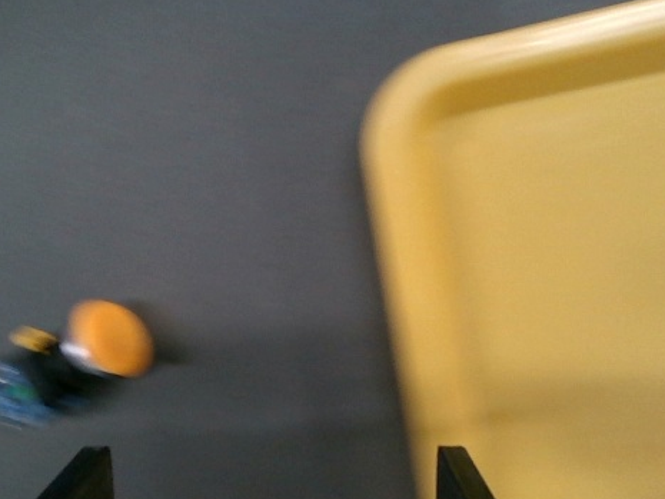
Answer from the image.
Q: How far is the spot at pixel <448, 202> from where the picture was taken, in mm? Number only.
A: 248
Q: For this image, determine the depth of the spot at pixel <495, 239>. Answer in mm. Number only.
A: 248
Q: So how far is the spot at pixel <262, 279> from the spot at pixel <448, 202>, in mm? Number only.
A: 94
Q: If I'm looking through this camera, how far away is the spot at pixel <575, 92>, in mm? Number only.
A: 238
